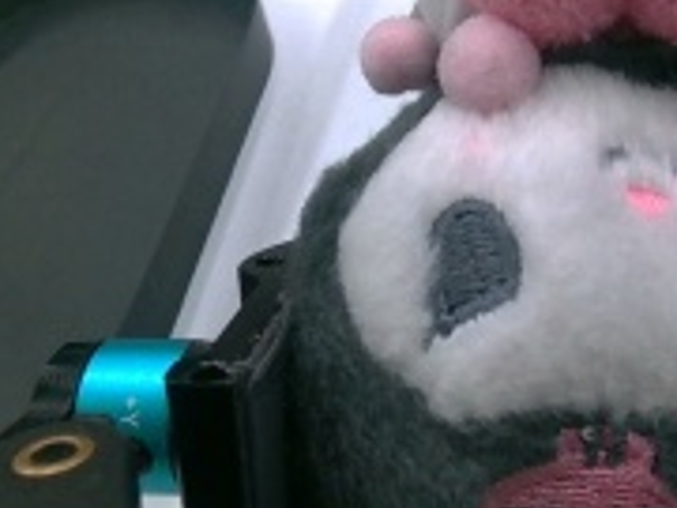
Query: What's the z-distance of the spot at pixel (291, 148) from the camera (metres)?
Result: about 0.348 m
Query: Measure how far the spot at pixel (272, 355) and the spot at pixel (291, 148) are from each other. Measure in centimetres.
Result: about 28.5 cm
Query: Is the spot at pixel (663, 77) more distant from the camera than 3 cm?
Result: yes
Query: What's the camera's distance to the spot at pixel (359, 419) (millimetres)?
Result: about 62 mm
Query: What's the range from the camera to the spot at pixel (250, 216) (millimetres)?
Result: about 328 mm
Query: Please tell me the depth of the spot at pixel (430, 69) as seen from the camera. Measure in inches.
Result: about 3.0 in
